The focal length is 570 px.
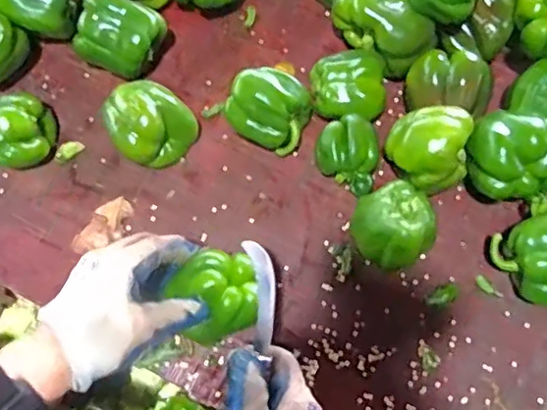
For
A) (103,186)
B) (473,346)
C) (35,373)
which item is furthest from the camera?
(103,186)

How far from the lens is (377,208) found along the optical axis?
49.7 centimetres

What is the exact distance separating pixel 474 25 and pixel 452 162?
159 mm

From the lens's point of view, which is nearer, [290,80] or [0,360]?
[0,360]

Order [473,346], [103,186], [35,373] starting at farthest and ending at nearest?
[103,186], [473,346], [35,373]

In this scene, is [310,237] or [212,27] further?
[212,27]

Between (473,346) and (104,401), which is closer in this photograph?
(473,346)

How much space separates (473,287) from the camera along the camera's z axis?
1.748 feet

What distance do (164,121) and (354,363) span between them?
28.6 cm

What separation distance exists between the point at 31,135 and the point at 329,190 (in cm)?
28.9

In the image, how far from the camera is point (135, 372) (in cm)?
62.0

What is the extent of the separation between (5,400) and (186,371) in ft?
0.54

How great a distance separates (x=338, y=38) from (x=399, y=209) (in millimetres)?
226

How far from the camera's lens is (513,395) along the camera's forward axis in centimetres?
50.3

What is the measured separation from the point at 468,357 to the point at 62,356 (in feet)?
1.13

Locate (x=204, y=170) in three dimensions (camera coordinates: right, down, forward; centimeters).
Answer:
(-6.9, -3.5, 57.8)

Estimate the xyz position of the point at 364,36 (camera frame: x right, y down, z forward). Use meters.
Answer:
(0.092, -0.169, 0.573)

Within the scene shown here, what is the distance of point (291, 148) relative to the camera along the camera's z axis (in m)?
0.56

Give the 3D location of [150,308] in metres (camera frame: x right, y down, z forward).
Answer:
(-0.091, 0.077, 0.432)

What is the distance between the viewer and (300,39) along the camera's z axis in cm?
62.4

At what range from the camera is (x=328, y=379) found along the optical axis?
1.683ft

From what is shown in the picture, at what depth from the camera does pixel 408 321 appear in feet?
1.73

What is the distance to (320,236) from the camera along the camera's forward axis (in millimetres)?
556
